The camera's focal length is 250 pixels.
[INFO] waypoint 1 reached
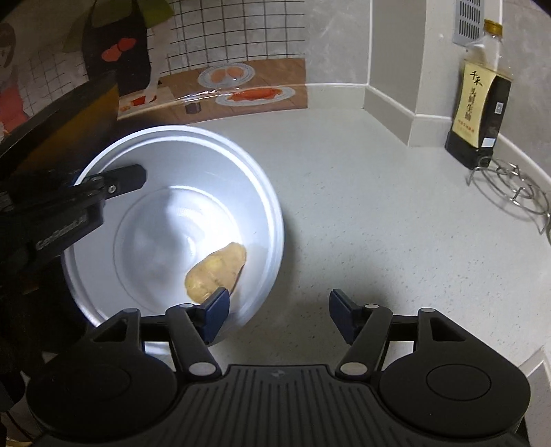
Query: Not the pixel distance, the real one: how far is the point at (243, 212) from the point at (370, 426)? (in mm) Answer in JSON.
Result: {"answer_mm": 153}
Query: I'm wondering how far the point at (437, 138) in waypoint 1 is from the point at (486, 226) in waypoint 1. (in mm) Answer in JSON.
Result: {"answer_mm": 212}
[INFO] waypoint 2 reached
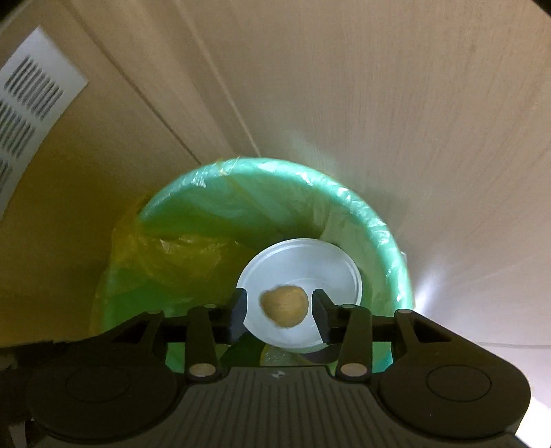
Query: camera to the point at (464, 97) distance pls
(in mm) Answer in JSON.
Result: {"answer_mm": 81}
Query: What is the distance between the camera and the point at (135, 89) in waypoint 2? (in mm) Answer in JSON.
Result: {"answer_mm": 190}
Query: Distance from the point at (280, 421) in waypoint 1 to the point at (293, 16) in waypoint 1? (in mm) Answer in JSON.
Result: {"answer_mm": 578}
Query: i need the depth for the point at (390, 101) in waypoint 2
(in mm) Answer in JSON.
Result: {"answer_mm": 112}
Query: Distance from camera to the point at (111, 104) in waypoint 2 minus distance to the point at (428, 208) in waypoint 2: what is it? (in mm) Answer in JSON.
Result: {"answer_mm": 26}
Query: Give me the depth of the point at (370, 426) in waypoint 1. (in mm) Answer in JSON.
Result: {"answer_mm": 38}
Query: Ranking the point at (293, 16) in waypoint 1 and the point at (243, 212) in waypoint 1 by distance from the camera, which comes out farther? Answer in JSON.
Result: {"answer": "point at (293, 16) in waypoint 1"}
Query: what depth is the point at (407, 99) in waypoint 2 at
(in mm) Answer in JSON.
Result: {"answer_mm": 105}
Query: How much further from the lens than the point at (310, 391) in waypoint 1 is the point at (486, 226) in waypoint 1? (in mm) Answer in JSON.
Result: {"answer_mm": 206}
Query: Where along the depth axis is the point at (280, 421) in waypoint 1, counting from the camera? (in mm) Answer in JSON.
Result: {"answer_mm": 41}
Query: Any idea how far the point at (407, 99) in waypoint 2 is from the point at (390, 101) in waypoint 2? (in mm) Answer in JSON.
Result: {"answer_mm": 10}
